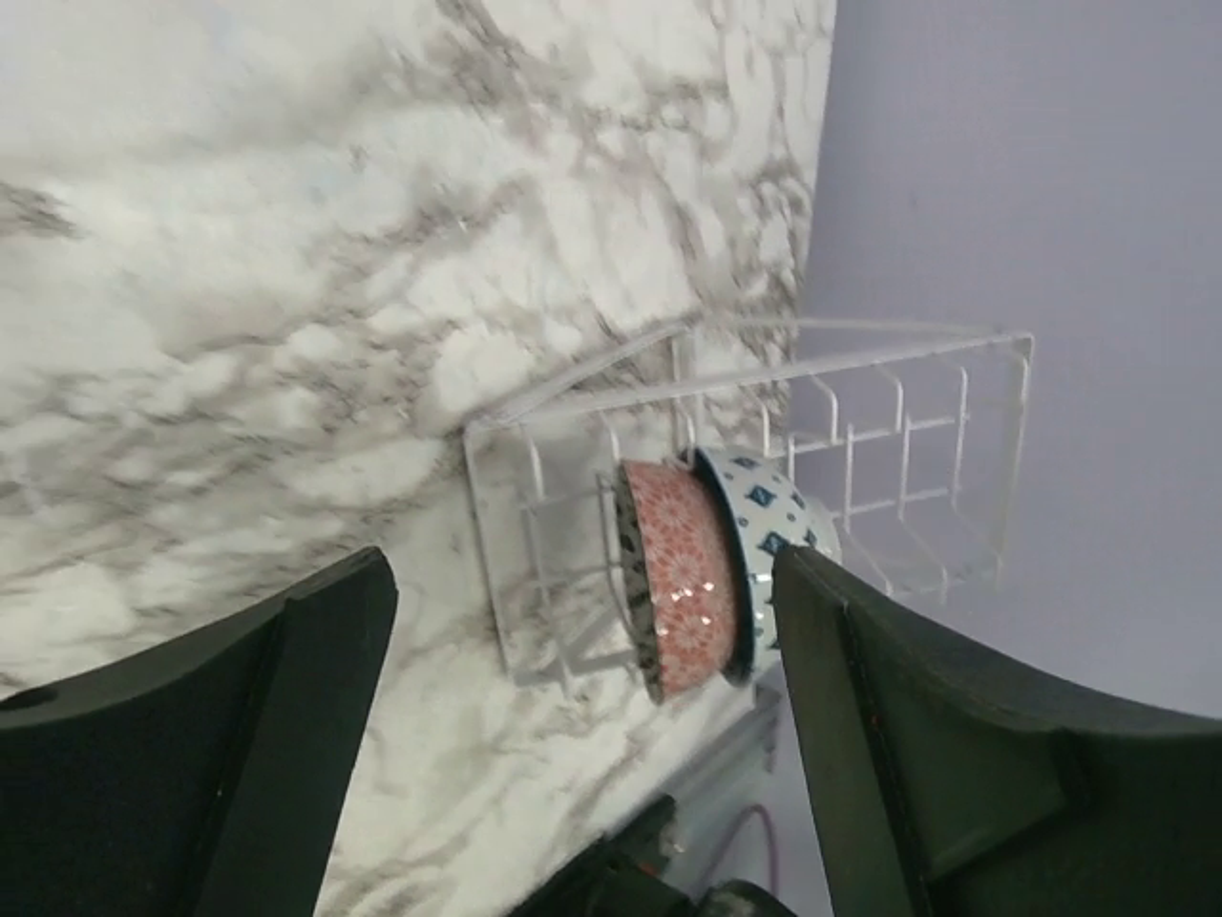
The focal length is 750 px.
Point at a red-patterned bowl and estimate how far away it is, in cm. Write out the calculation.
Position in the image: (680, 577)
Edge pixels: (663, 465), (696, 685)
Span in the image = sqrt((696 - 663)^2 + (685 - 465)^2) = 222 px
Actual span: about 9.6 cm
Distance = focal length * actual span / span in the image = 750 * 9.6 / 222 = 32.4 cm
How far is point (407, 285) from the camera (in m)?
0.315
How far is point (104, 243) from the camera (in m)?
0.222
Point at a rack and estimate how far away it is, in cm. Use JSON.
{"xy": [892, 421], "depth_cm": 67.1}
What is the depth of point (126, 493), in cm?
24.0
